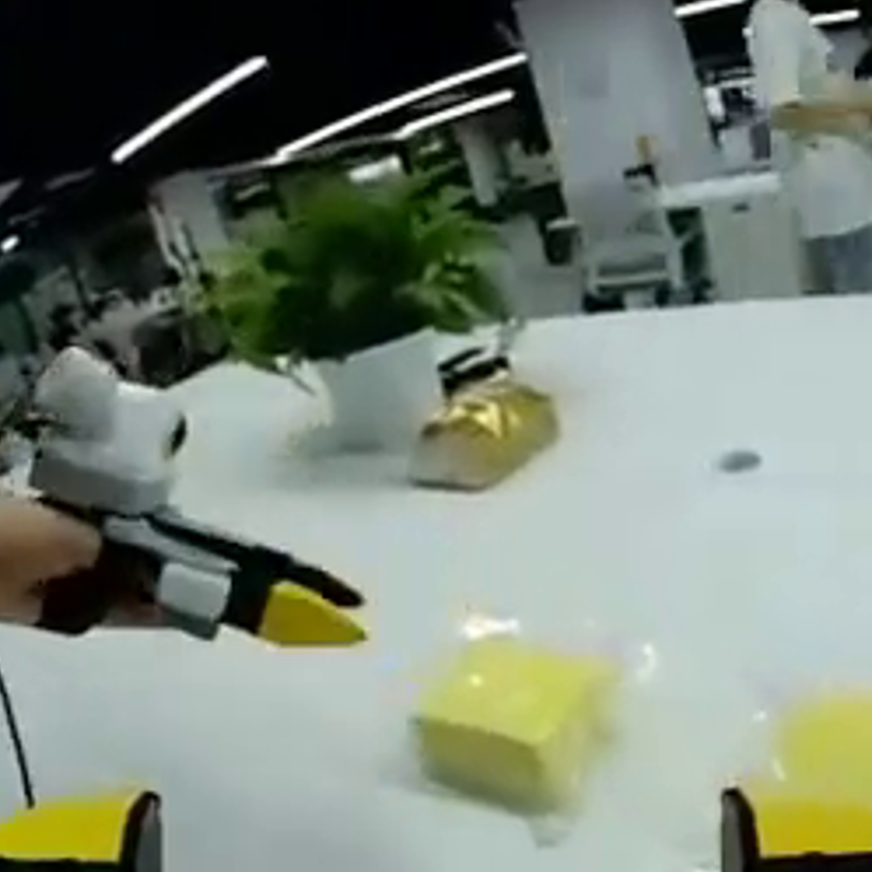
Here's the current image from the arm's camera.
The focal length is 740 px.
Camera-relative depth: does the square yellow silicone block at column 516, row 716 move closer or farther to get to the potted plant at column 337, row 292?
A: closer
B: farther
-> B
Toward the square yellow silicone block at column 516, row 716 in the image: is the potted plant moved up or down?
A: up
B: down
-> B
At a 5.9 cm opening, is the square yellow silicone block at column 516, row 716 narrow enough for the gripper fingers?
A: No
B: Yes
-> A
